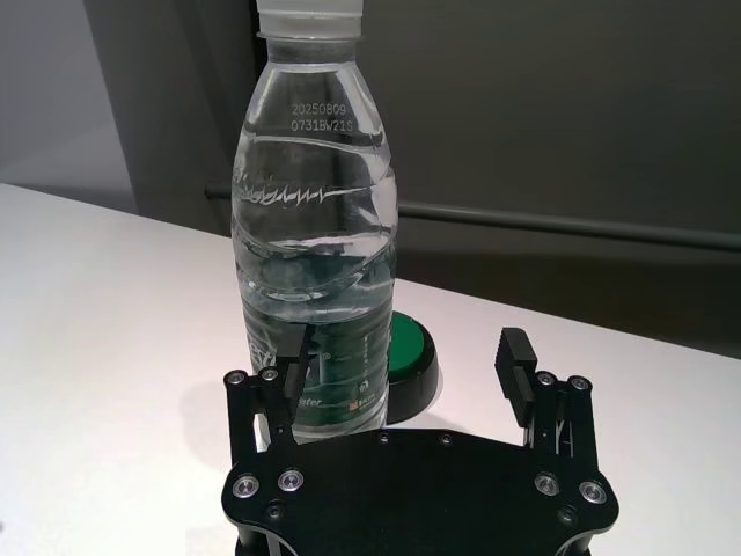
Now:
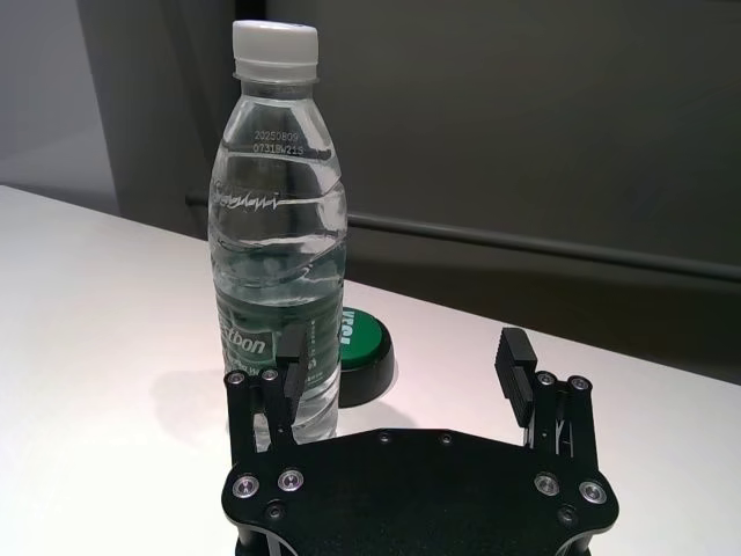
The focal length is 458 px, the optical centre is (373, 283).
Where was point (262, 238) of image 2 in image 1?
[300, 238]
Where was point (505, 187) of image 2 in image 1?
[538, 172]
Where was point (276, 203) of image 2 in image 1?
[322, 195]
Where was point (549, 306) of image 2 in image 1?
[585, 297]
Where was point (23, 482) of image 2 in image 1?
[36, 517]
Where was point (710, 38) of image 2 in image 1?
out of view
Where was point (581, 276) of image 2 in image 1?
[621, 264]
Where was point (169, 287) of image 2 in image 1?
[190, 290]
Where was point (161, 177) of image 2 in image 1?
[178, 173]
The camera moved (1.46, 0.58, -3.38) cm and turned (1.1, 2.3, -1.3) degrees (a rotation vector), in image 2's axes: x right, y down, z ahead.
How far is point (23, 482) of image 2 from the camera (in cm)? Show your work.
In image 1: (36, 517)
Lens distortion: small
With the camera's turn undone = (36, 517) rotated by (-1.1, -2.3, 1.3) degrees = (-3, 528)
Disparity in y = 528 - 482 = 46 px
Pixels from centre = 528 - 283 = 245 px
Depth = (focal length × move down - pixels from centre × move ahead) / disparity = (458 × 0.58 - 245 × (-3.38)) / 46 = (265.64 - (-828.1)) / 46 = 1093.74 / 46 = 23.8 cm
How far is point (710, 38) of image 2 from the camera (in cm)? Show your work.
In image 1: out of view, so can't triangulate
Estimated depth ≈ 63.1 cm
